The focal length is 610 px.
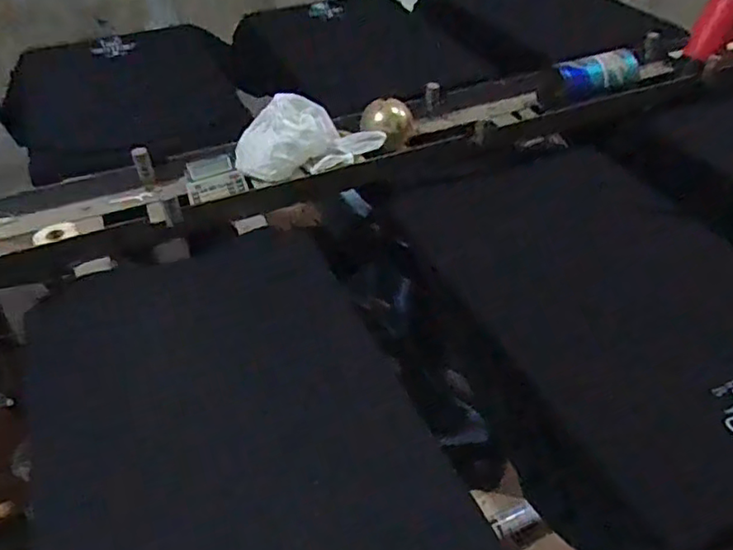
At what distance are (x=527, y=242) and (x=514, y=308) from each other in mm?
133

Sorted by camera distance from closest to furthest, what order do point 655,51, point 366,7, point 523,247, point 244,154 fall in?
point 244,154 < point 523,247 < point 655,51 < point 366,7

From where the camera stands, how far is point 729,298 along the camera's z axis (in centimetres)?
92.4

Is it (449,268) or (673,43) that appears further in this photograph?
(673,43)

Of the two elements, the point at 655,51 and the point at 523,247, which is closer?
the point at 523,247

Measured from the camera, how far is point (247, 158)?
102.9cm

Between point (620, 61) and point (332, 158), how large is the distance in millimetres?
619

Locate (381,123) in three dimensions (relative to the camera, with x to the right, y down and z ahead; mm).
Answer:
(27, -271, 1088)

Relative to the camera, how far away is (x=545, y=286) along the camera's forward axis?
3.731 ft

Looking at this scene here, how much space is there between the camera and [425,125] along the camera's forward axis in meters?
1.286

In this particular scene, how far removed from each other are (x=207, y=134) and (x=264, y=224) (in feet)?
1.972

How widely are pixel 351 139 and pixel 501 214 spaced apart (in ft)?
1.071

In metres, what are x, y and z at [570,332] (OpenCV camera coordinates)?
(0.374, 0.105, 1.114)

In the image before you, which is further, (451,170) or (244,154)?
(451,170)

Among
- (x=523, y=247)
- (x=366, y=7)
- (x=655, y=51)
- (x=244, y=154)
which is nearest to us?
(x=244, y=154)

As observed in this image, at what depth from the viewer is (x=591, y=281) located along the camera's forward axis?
3.575 feet

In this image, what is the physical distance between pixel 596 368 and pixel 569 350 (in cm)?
5.6

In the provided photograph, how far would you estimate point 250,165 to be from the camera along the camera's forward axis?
1021 mm

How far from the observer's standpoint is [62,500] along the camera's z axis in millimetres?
1205

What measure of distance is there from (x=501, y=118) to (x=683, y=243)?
425 mm

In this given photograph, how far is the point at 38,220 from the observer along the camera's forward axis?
1.028 metres

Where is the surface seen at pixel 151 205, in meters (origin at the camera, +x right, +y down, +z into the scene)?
(-0.365, -0.118, 1.033)

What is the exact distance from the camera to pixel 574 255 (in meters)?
1.105
